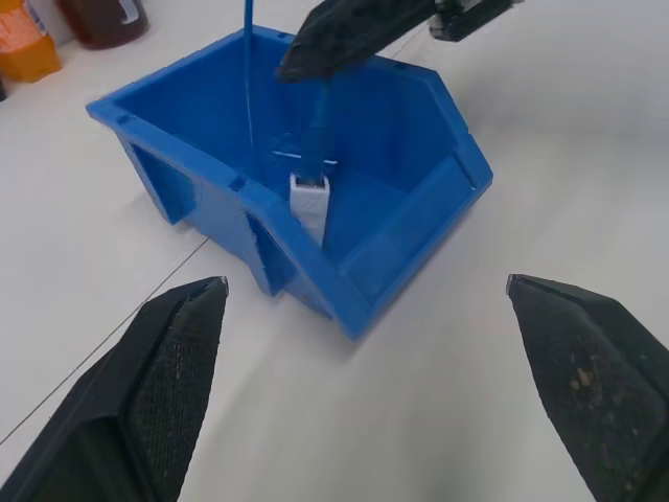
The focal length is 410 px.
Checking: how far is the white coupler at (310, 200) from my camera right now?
20.5 centimetres
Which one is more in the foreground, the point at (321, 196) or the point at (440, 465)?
the point at (440, 465)
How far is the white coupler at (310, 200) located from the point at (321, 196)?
0.6 centimetres
